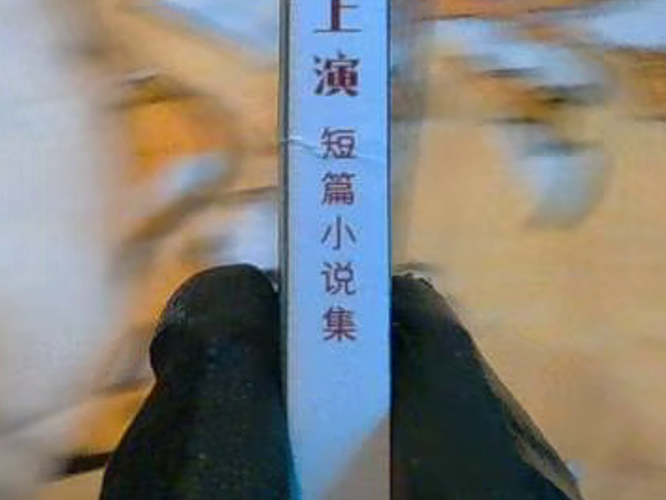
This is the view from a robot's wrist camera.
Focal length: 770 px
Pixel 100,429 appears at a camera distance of 29.6 cm.
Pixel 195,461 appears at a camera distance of 6.0 cm.
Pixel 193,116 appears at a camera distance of 39.3 cm.
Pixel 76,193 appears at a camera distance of 39.9 cm.
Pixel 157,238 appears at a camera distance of 34.7 cm.
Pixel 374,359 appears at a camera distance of 7.2 cm.
